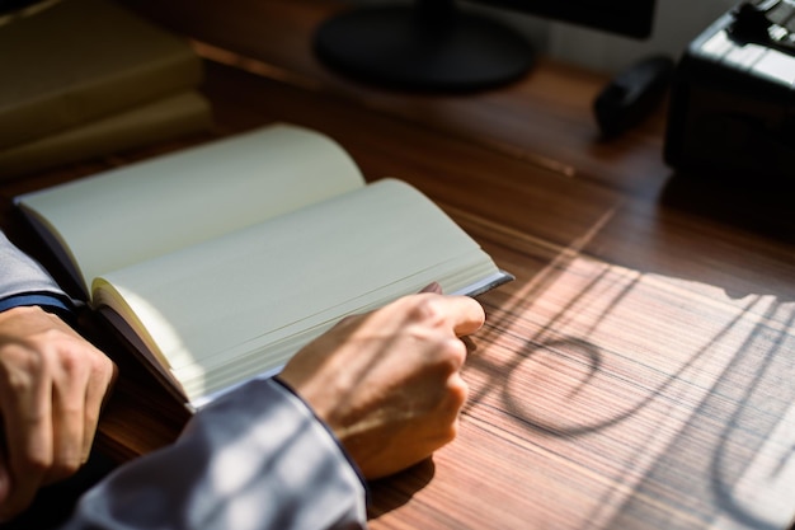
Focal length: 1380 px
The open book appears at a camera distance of 760mm.
